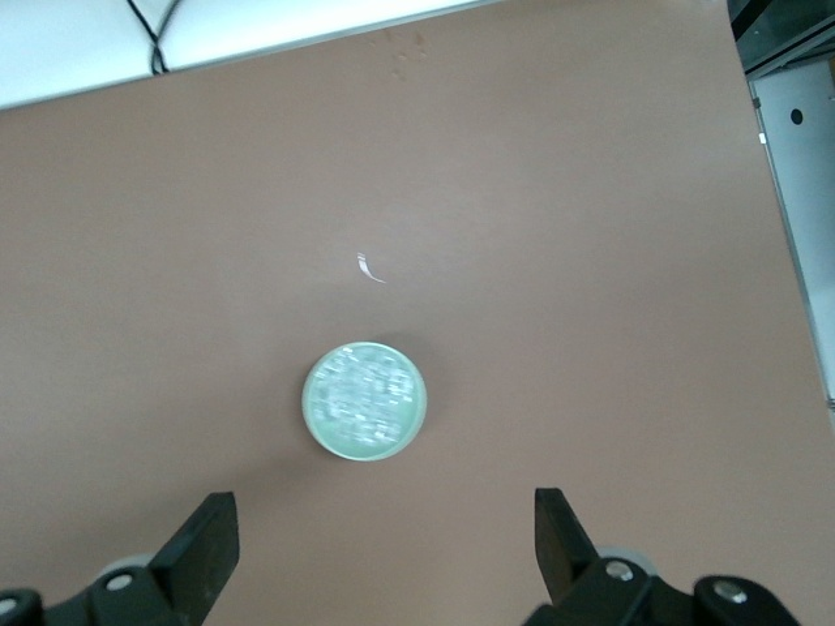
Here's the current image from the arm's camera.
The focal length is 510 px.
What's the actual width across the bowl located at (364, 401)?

Somewhere near 142 mm.

